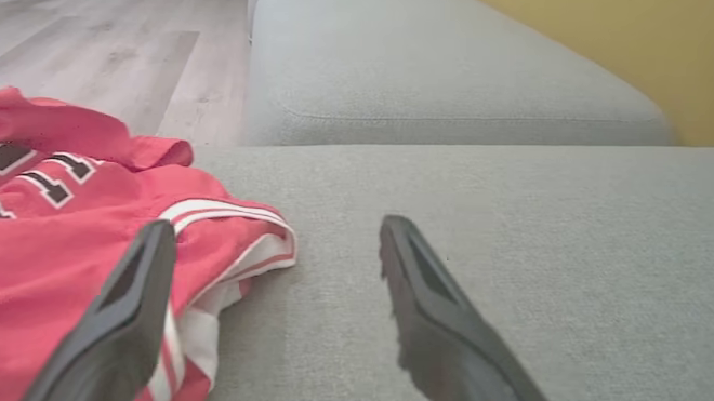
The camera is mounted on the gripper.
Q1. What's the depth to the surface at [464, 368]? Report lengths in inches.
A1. 3.0

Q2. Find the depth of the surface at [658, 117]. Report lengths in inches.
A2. 30.5

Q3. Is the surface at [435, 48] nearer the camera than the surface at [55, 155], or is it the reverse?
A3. surface at [55, 155]

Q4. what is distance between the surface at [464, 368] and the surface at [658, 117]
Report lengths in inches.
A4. 32.0

